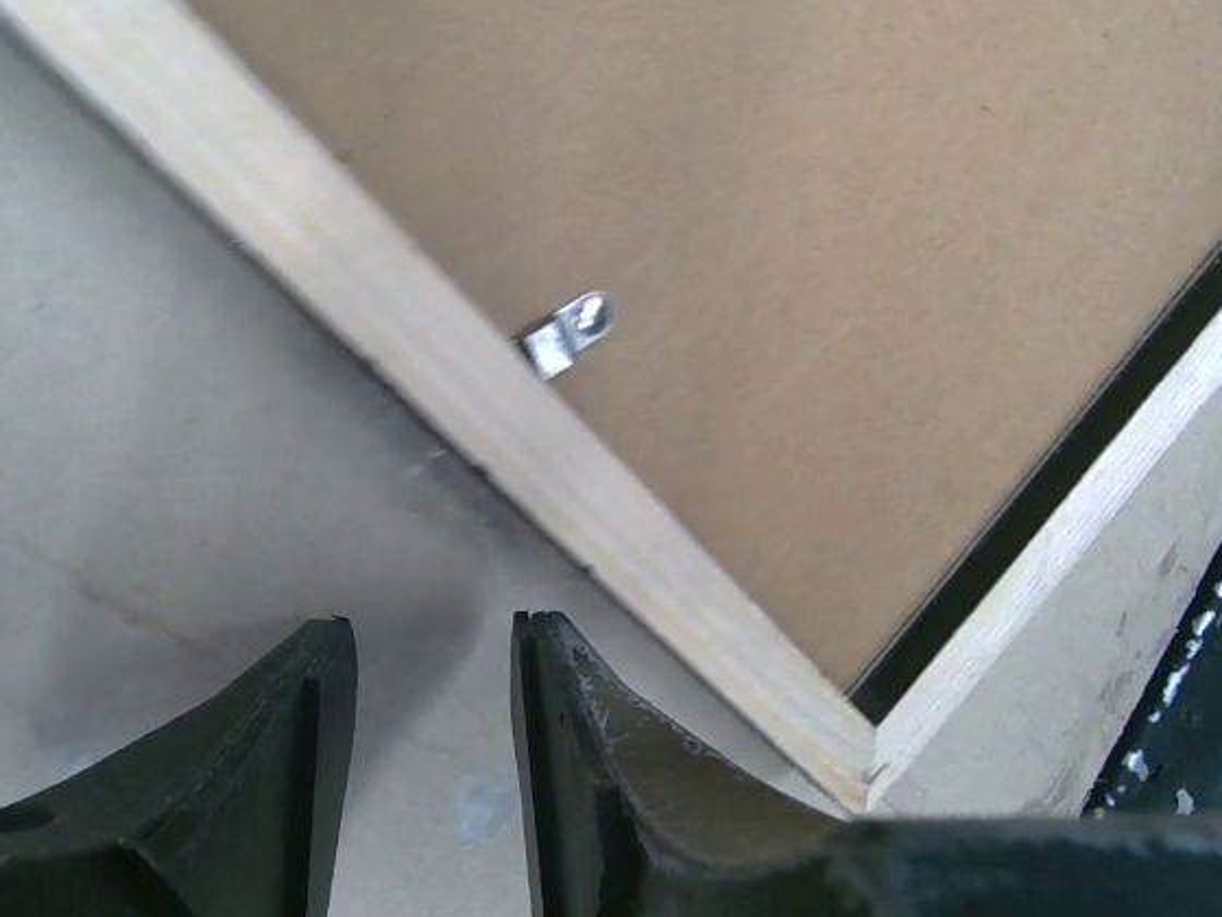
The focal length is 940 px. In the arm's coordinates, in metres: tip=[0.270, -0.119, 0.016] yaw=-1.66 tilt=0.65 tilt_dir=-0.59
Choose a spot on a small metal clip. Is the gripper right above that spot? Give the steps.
Small metal clip: at (577, 326)
Spot straight below the gripper: (421, 615)
Gap right in the picture ≈ 0.023 m
Gap up in the picture ≈ 0.048 m
Picture right, in the arm's axes = (cos(yaw), sin(yaw)) = (cos(-1.66), sin(-1.66)) = (-0.089, -0.996)
Picture up, in the arm's axes = (-sin(yaw), cos(yaw)) = (0.996, -0.089)
Move = gap right × picture right + gap up × picture up = 0.023 × (-0.089, -0.996) + 0.048 × (0.996, -0.089) = (0.046, -0.027) m
Goal = tip + move = (0.270, -0.119) + (0.046, -0.027) = (0.316, -0.146) m
Distance to move = √(0.046² + (-0.027)²) = 0.053 m
Lined up (within 0.02 m)? 0.053 ≥ 0.02, so no
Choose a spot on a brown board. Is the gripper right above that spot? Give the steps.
Brown board: at (891, 162)
Spot straight below the gripper: (421, 615)
Gap right in the picture ≈ 0.084 m
Gap up in the picture ≈ 0.074 m
Picture right, in the arm's axes = (cos(yaw), sin(yaw)) = (cos(-1.66), sin(-1.66)) = (-0.089, -0.996)
Picture up, in the arm's axes = (-sin(yaw), cos(yaw)) = (0.996, -0.089)
Move = gap right × picture right + gap up × picture up = 0.084 × (-0.089, -0.996) + 0.074 × (0.996, -0.089) = (0.066, -0.090) m
Goal = tip + move = (0.270, -0.119) + (0.066, -0.090) = (0.336, -0.209) m
Distance to move = √(0.066² + (-0.090)²) = 0.112 m
Lined up (within 0.02 m)? 0.112 ≥ 0.02, so no
